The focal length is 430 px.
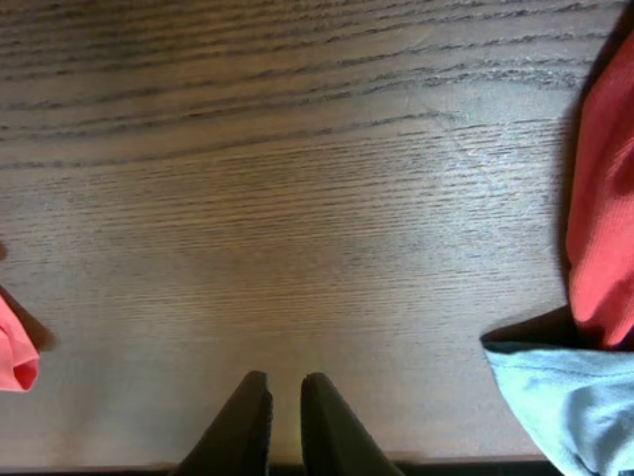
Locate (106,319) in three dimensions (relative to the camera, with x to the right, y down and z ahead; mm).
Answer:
(-95, 37, 187)

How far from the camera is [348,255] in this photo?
6.28 inches

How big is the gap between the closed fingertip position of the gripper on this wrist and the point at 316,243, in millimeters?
68

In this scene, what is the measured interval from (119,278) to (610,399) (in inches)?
9.05

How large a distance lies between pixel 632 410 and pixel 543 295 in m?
0.089

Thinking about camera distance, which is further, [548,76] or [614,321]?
[614,321]

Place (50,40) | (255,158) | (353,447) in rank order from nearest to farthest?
(353,447) < (50,40) < (255,158)

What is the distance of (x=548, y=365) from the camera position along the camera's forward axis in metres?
0.197

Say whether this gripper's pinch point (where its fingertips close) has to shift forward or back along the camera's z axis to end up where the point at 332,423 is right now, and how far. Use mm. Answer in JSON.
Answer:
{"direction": "back", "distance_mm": 27}

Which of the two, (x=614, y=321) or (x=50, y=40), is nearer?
(x=50, y=40)

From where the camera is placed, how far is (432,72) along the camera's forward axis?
0.110m

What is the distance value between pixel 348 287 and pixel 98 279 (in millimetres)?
100

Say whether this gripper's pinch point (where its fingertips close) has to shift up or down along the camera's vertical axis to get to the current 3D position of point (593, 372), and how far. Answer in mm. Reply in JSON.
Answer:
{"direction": "down", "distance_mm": 22}

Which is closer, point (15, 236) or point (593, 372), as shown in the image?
point (15, 236)

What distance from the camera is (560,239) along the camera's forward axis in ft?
0.512

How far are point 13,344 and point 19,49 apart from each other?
0.146 m

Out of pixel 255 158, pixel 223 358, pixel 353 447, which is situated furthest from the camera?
pixel 223 358

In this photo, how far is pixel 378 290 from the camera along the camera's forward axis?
0.175m

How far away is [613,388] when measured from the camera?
204 mm

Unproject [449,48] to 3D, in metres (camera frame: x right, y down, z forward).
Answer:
(0.032, -0.046, 0.106)

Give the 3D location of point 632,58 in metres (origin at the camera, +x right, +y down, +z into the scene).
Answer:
(0.072, -0.041, 0.103)

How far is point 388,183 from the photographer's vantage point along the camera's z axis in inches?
5.31

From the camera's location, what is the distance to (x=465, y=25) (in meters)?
0.102

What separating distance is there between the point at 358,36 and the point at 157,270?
0.366 ft

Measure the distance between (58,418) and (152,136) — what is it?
24.7cm

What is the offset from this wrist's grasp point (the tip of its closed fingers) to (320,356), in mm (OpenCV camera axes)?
(9, 24, 119)

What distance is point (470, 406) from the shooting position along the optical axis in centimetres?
26.0
